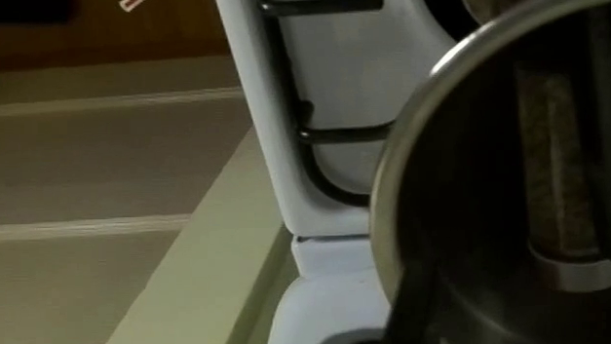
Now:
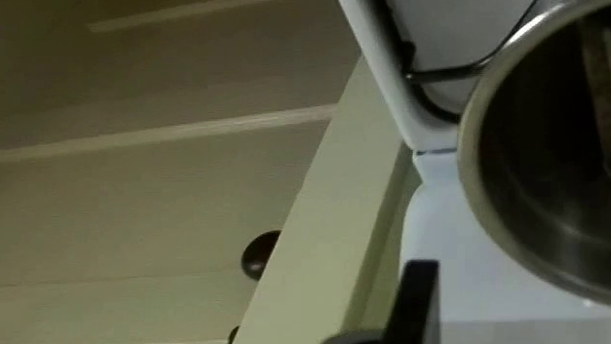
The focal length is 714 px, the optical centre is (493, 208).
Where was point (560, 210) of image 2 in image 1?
[479, 300]
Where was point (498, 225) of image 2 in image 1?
hidden
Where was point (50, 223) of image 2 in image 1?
out of view
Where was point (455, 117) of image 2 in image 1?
[351, 196]
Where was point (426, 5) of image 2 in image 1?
[331, 62]
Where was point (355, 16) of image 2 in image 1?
[245, 63]
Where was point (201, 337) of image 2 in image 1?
out of view
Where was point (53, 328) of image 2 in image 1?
out of view
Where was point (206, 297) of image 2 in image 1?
out of view
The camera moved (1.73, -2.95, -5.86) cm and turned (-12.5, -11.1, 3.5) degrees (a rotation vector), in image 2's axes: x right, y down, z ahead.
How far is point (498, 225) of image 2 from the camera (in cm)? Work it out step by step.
In image 1: hidden, so can't triangulate
Depth ≈ 30.8 cm
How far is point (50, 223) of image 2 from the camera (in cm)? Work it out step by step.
In image 1: out of view, so can't triangulate
Depth ≈ 93.6 cm
